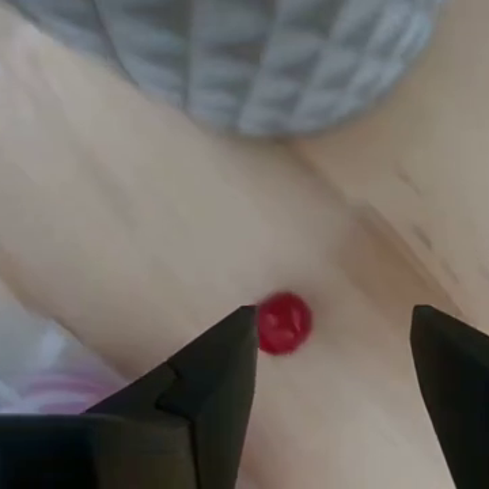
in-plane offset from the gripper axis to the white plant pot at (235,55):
2.5 centimeters to the left, then 6.2 centimeters up
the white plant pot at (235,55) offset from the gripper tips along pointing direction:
1.1 centimeters
